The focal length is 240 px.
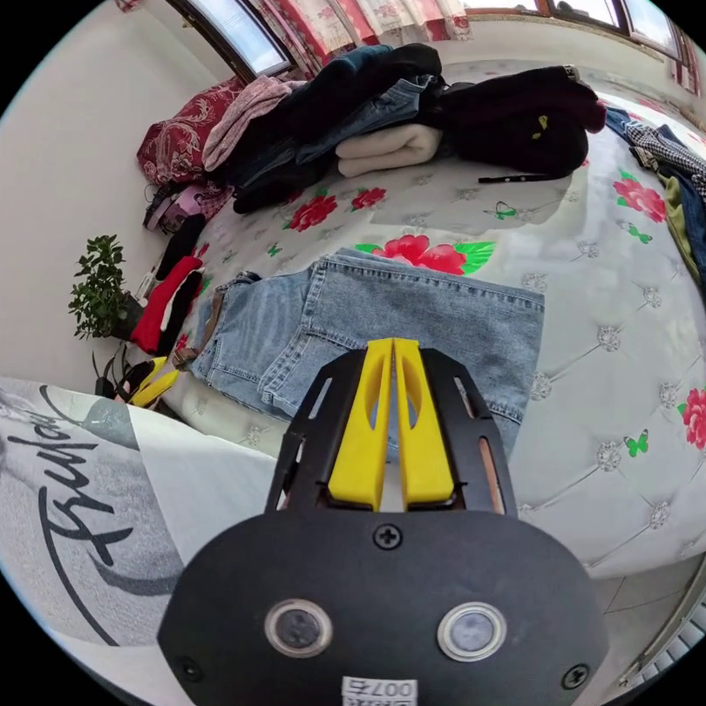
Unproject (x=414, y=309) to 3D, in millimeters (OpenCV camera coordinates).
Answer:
(65, -46, 250)

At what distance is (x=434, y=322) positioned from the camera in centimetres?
23.8

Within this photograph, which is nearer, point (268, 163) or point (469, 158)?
point (469, 158)

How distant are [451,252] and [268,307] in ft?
0.975

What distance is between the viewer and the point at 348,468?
0.218 feet

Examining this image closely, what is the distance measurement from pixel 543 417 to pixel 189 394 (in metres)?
0.617

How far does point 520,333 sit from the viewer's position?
19.5cm

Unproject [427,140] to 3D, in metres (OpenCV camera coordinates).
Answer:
(0.129, -0.400, 0.340)

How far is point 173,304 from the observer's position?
23.48 inches

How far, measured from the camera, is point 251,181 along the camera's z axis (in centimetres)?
61.8

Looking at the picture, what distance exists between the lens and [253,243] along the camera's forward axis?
0.597 m

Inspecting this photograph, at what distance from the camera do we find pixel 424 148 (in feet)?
1.164

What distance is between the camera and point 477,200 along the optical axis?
317 millimetres

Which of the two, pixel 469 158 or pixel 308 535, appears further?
pixel 469 158

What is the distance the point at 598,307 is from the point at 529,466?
0.198 metres

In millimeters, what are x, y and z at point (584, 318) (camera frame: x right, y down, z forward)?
(255, -37, 191)

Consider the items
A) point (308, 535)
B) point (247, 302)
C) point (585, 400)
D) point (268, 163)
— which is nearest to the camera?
point (308, 535)

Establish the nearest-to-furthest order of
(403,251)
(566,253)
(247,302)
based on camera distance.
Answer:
(566,253) < (403,251) < (247,302)

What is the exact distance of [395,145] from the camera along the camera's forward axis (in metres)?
0.375

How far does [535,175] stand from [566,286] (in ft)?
0.790

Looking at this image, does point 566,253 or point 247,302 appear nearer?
point 566,253

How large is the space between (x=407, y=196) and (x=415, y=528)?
0.485m

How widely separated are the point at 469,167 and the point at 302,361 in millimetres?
465
